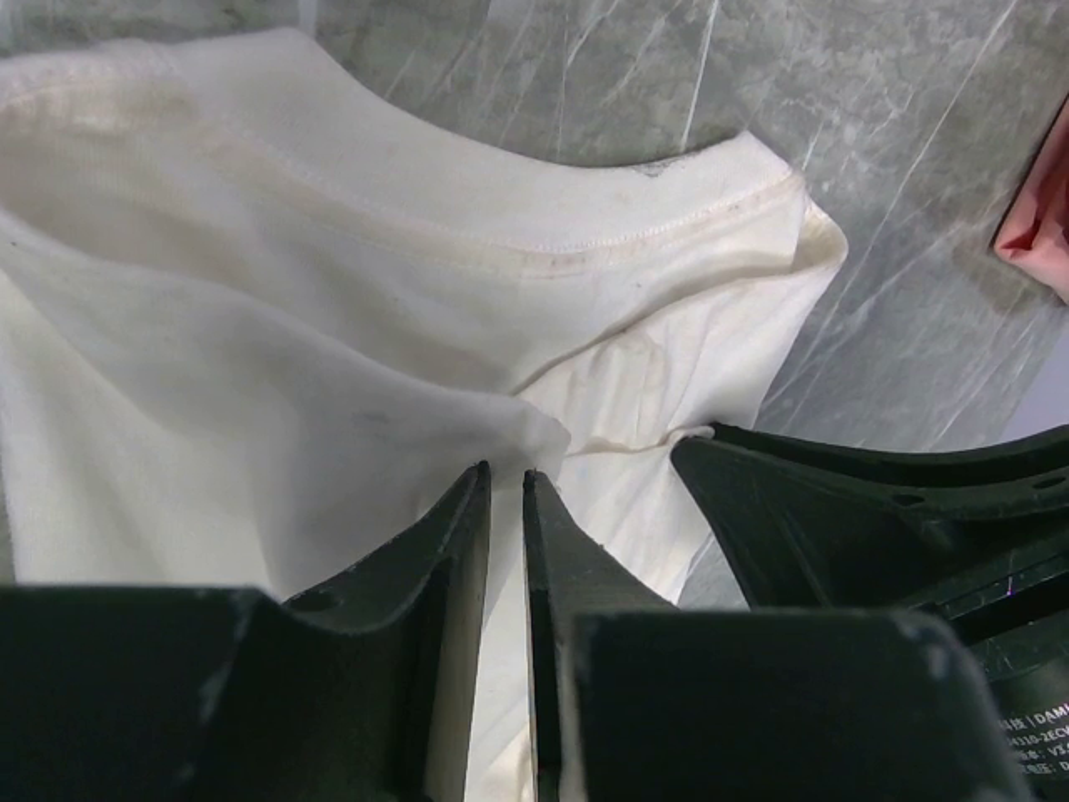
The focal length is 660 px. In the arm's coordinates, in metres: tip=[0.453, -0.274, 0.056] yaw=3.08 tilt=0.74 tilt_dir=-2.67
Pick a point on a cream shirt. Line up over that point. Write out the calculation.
Cream shirt: pixel (301, 335)
Where the gripper would land: (448, 435)
Gap right in the picture ≈ -0.031 m
Gap up in the picture ≈ 0.034 m
Picture right, in the arm's axes = (cos(yaw), sin(yaw)) = (cos(3.08), sin(3.08)) = (-0.998, 0.062)
Picture up, in the arm's axes = (-sin(yaw), cos(yaw)) = (-0.062, -0.998)
Move = gap right * picture right + gap up * picture up = -0.031 * (-0.998, 0.062) + 0.034 * (-0.062, -0.998) = (0.029, -0.036) m
Goal = tip + move = (0.453, -0.274) + (0.029, -0.036) = (0.482, -0.310) m
Distance to move = sqrt(0.029^2 + (-0.036)^2) = 0.046 m
Lined up before the move (within 0.02 m)? 0.046 >= 0.02, so no
